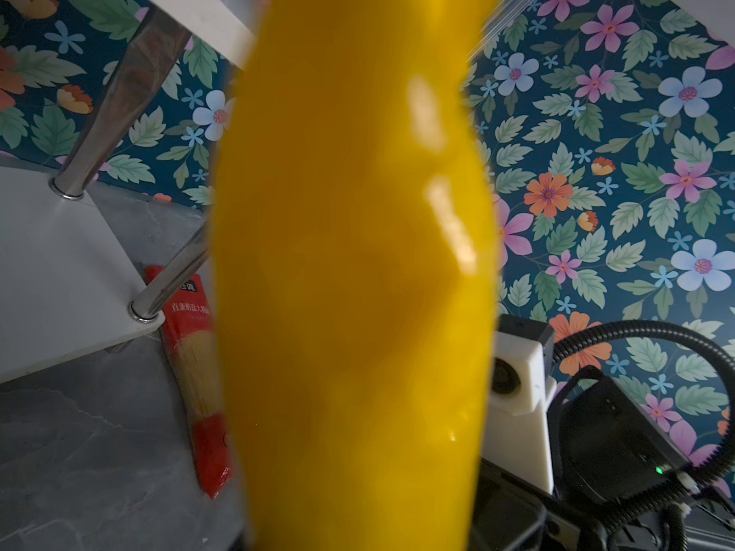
**Tell me how far it is between the red spaghetti pack at (194,363) and point (528,22). In mm, please. A rough figure will do.**
896mm

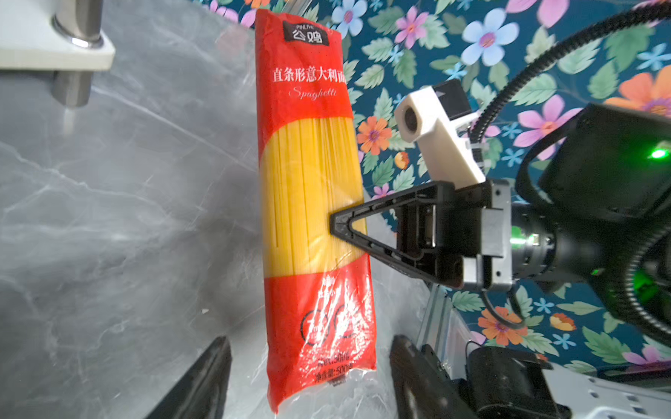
**Tell me how far it is between point (388,57) and the long red spaghetti pack at (310,196). In mm, please. A rough figure will do.**
534mm

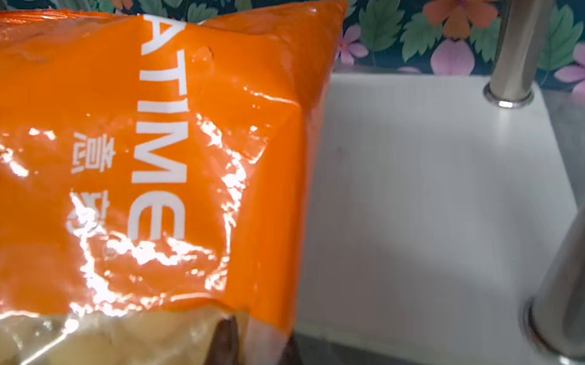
**Tell me how far it is between point (294,275) and the shelf at (425,198). In mm, please. A rough figure will do.**
168mm

